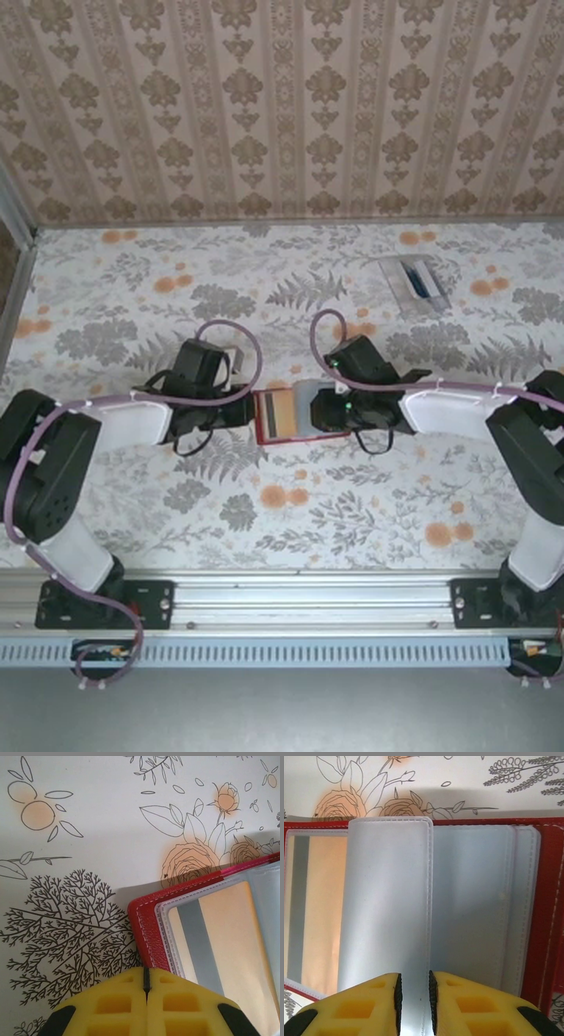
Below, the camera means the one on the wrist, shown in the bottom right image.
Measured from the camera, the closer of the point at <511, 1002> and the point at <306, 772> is the point at <511, 1002>.
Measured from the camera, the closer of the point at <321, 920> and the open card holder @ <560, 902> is the open card holder @ <560, 902>.
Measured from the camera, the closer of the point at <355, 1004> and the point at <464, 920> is the point at <355, 1004>.
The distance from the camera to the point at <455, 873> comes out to 89mm.
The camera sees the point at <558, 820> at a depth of 84mm.
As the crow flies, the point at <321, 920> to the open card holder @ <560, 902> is 113mm.
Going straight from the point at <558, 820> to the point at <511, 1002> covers 65mm.
